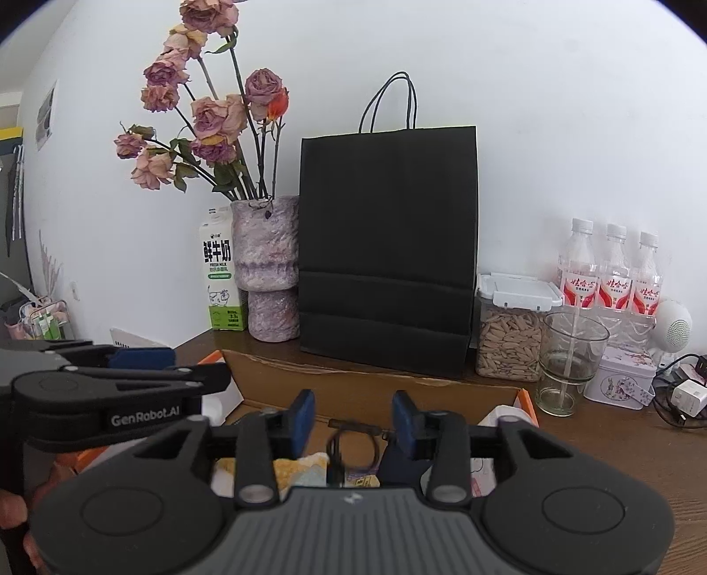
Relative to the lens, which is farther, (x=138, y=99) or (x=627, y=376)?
(x=138, y=99)

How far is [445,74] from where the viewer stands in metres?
0.396

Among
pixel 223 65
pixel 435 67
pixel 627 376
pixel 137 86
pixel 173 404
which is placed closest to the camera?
pixel 173 404

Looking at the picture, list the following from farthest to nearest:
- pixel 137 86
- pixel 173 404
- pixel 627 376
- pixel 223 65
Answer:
pixel 137 86 → pixel 223 65 → pixel 627 376 → pixel 173 404

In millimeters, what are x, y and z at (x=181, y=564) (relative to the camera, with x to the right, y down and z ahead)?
(-26, 37, 34)

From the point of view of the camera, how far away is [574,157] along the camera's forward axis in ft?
1.204

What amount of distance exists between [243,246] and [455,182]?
1.076ft

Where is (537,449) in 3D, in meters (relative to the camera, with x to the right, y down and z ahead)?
(0.049, 0.035, 0.073)

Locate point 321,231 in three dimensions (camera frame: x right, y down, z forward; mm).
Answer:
(-48, -124, 452)

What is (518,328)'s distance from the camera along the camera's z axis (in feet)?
1.258

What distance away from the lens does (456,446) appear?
74mm

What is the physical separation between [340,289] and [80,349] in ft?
1.151

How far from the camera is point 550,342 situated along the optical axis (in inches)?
13.40

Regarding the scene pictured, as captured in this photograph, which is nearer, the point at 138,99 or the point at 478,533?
the point at 478,533

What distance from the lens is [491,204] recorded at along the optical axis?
44.6cm

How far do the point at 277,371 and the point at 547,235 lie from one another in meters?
0.425

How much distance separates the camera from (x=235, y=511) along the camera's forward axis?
5.0cm

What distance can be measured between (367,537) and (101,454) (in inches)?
10.40

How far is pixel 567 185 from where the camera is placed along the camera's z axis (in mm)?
388

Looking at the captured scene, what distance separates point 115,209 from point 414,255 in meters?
0.974

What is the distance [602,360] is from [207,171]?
27.41 inches

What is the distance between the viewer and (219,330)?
23.86 inches

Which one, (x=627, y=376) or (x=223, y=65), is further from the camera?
(x=223, y=65)
